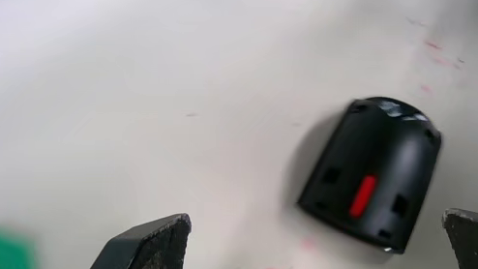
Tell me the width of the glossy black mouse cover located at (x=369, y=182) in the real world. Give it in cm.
Around 5.7cm
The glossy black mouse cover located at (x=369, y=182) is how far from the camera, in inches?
Around 7.3in
